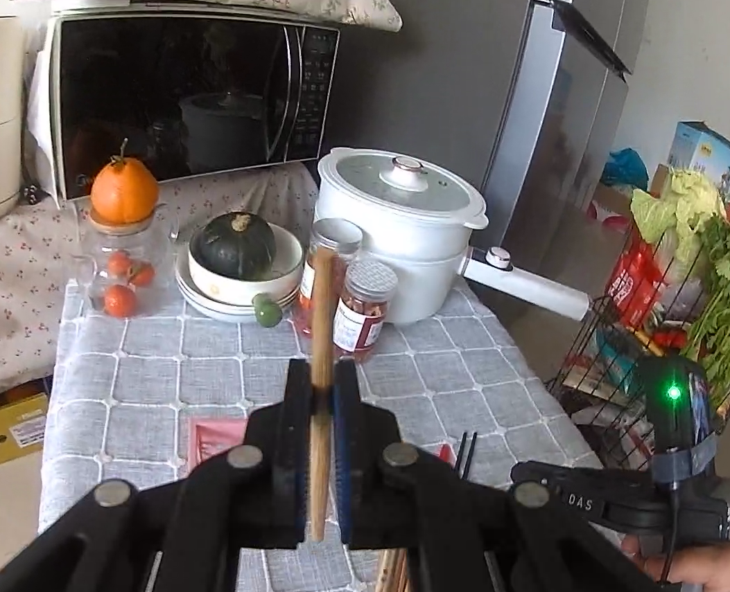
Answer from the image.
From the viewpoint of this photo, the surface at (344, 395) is 10.0cm away.
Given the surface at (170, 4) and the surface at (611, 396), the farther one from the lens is the surface at (611, 396).
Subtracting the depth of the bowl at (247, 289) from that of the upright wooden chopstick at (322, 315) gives -34.5cm.
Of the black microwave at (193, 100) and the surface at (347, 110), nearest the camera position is the black microwave at (193, 100).
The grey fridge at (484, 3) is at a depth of 59.0cm.
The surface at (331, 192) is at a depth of 51.4cm.
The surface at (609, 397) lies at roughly 57.8cm from the camera.
